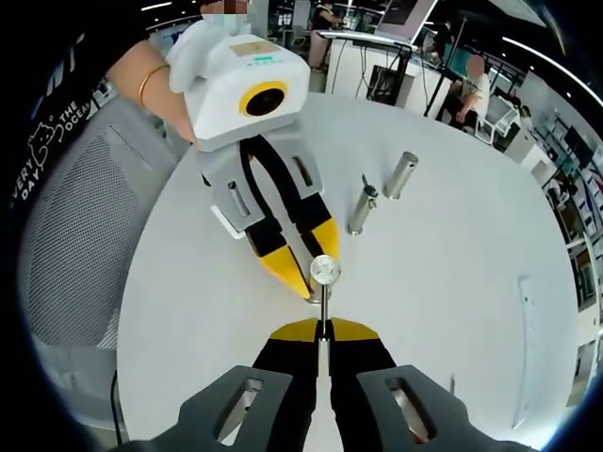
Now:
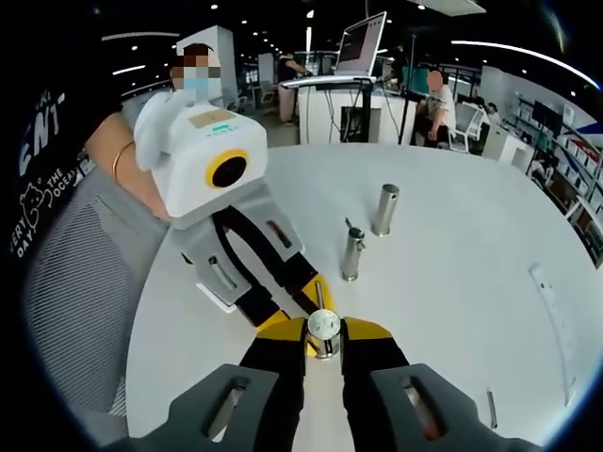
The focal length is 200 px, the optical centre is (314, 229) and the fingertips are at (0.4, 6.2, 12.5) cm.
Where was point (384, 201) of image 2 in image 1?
[401, 167]
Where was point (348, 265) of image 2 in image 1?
[356, 219]
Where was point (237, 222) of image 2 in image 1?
[264, 152]
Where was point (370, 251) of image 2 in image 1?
[378, 212]
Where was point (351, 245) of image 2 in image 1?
[364, 201]
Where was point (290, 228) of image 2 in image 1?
[314, 167]
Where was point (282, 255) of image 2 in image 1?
[301, 192]
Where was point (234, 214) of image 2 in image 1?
[261, 143]
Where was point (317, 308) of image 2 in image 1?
[322, 252]
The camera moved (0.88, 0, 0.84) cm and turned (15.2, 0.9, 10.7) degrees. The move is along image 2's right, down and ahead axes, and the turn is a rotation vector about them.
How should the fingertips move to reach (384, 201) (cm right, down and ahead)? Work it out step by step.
Same point in image 1: (401, 167)
Lens distortion: small
With the camera's turn undone = (401, 167) rotated by (-15.2, -0.9, -10.7) degrees = (385, 208)
Shift in y = 208 − 201 = 7 px, too small to triangulate
Depth ≈ 20.9 cm
Right of the camera ≈ 7.8 cm
Down from the camera ≈ -3.2 cm
From the fingertips = (right, down, depth) − fingertips = (7.8, -3.2, 20.9) − (0.4, 6.2, 12.5) = (7.4, -9.4, 8.4) cm
Between the fingers? no
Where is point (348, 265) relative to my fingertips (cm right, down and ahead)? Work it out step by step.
Same point in image 1: (356, 219)
Lens distortion: small
With the camera's turn undone = (356, 219) rotated by (-15.2, -0.9, -10.7) degrees = (356, 265)
Shift in x = 356 − 348 = 8 px, too small to triangulate
Depth ≈ 18.2 cm
Right of the camera = (x − centre x) × depth ÷ focal length = (348 − 314) × 18.2 ÷ 200 = 3.1 cm
Down from the camera = (y − centre y) × depth ÷ focal length = (265 − 229) × 18.2 ÷ 200 = 3.3 cm
From the fingertips = (right, down, depth) − fingertips = (3.1, 3.3, 18.2) − (0.4, 6.2, 12.5) = (2.7, -2.9, 5.7) cm
Between the fingers? no
